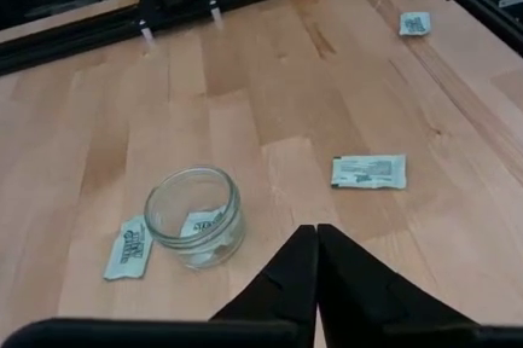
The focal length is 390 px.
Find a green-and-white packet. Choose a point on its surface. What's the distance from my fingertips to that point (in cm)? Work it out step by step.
Where the fingertips would meet: at (305, 244), depth ≈ 11.0 cm
Green-and-white packet: at (360, 170), depth ≈ 33.7 cm
Ahead = object depth − fingertip depth = 33.7 − 11.0 = 22.7 cm
Right of the fingertips ≈ 6.8 cm
Down from the fingertips ≈ -2.3 cm
Total distance = √(ahead² + right² + down²) = √(22.7² + 6.8² + (-2.3)²) = 23.8 cm
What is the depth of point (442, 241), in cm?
28.3
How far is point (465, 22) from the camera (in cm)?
45.9
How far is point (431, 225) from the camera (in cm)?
29.3
